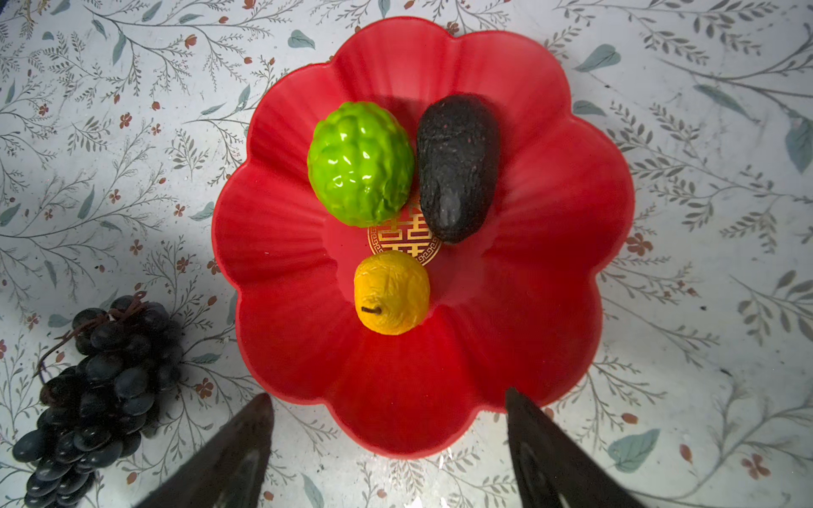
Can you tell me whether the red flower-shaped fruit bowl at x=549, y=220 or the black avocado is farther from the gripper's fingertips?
the red flower-shaped fruit bowl
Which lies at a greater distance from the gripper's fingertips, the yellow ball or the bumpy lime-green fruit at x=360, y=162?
the bumpy lime-green fruit
